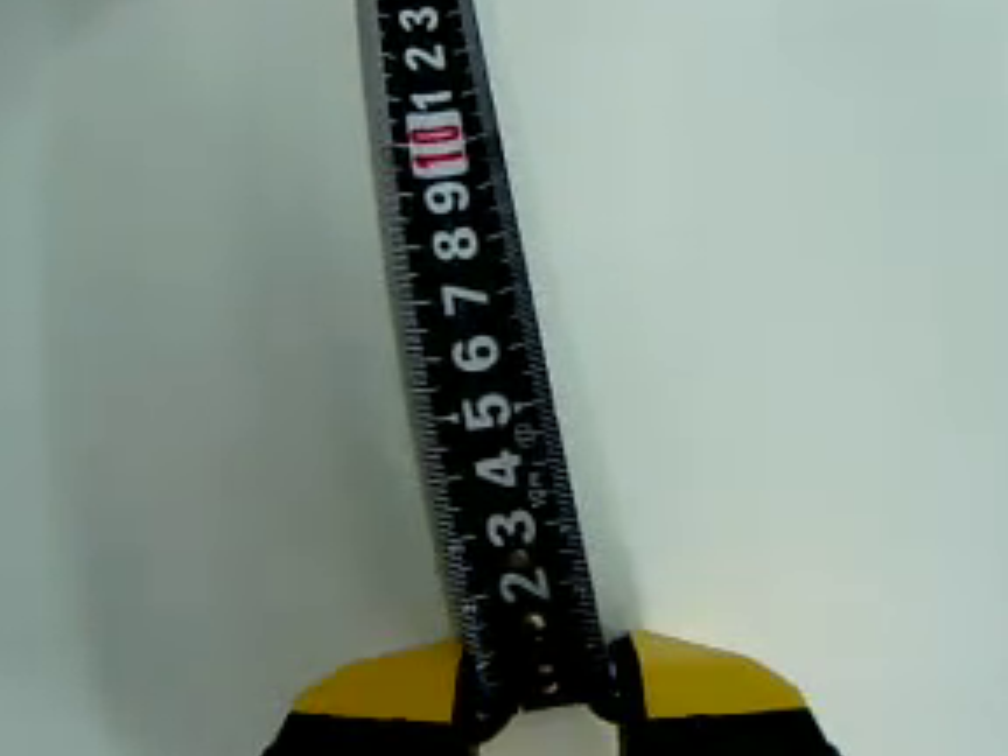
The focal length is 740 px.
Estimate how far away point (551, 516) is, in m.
0.116
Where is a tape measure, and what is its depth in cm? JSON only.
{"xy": [488, 432], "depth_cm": 11.9}
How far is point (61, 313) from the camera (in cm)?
14.6
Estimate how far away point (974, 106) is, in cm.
14.8
